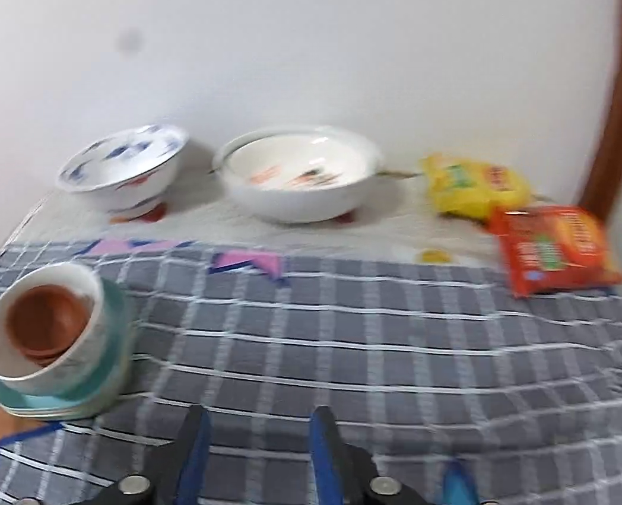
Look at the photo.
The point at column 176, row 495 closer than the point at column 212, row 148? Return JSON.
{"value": true}
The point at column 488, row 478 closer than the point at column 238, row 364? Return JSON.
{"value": true}
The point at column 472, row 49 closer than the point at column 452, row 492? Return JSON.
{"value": false}
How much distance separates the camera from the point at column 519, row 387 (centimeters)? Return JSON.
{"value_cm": 27.3}
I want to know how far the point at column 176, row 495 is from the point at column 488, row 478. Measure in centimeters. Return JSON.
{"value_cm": 24.9}
